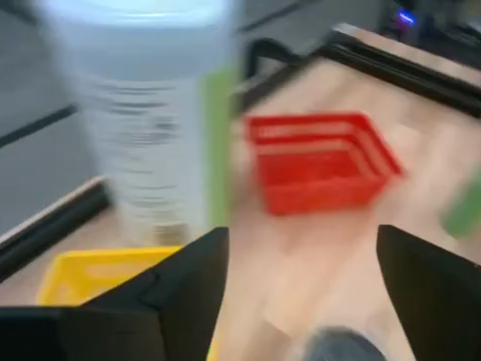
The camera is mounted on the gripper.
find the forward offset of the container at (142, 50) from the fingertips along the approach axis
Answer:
3.1 inches
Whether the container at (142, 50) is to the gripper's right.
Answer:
nope
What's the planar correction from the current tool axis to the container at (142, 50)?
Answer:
left by 3.1 inches, then up by 2.5 inches
